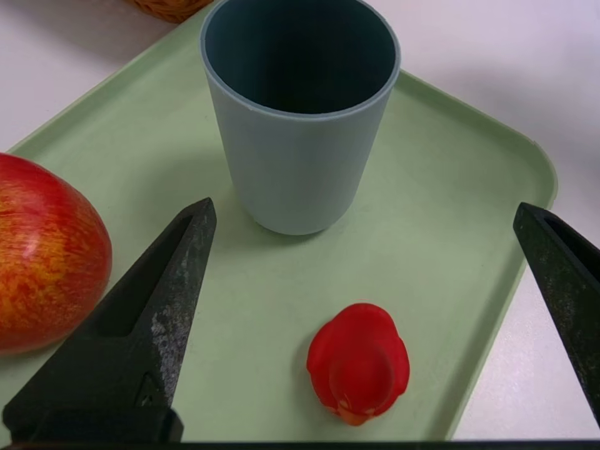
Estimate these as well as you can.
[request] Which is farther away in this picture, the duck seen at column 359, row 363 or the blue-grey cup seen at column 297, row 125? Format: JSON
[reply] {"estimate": "duck"}
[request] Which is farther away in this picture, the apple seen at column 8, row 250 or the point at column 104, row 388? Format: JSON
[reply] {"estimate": "apple seen at column 8, row 250"}
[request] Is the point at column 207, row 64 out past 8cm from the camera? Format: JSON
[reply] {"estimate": true}
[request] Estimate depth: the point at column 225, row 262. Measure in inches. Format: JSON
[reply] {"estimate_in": 8.5}
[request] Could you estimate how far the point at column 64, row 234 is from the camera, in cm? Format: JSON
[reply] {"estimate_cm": 15.8}
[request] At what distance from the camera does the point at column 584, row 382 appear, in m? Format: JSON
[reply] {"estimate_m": 0.083}
